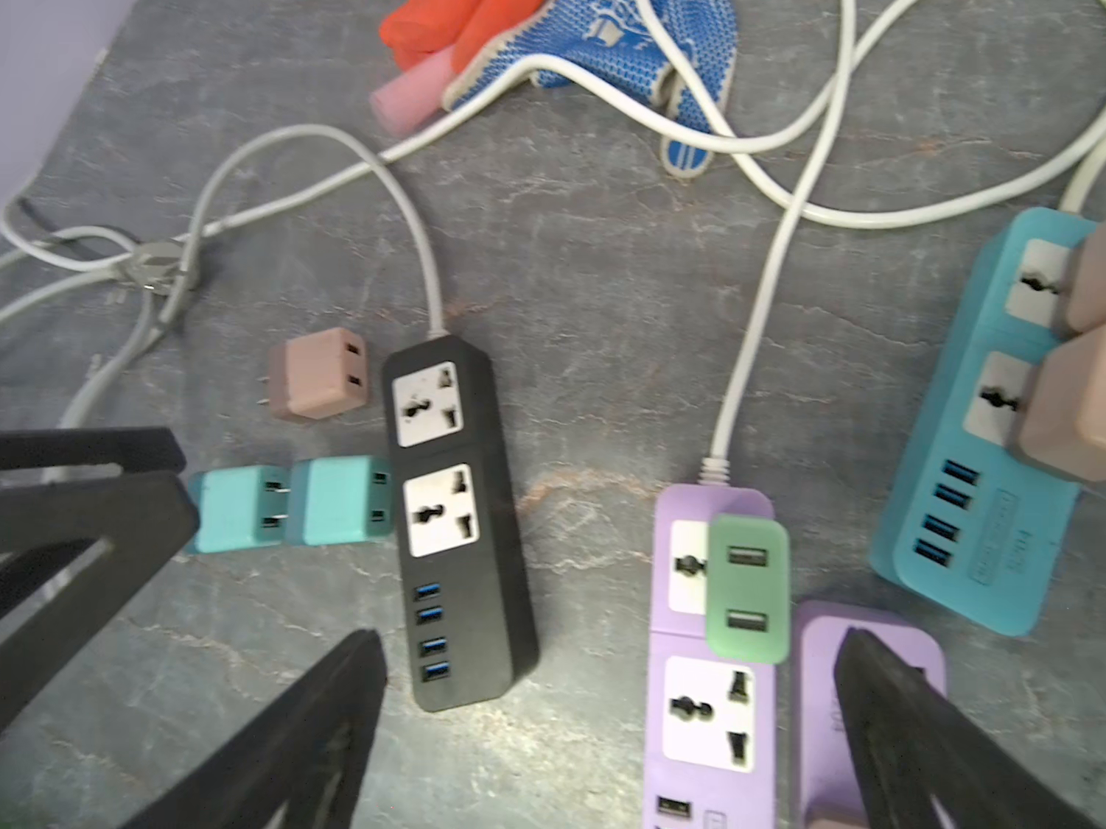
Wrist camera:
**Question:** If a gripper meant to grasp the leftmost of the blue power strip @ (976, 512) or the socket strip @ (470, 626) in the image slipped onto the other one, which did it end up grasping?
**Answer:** the blue power strip

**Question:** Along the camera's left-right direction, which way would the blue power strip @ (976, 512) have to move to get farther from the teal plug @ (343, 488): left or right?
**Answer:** right

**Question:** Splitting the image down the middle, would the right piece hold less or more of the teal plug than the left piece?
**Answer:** less

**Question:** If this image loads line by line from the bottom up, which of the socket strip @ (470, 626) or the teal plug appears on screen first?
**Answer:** the socket strip

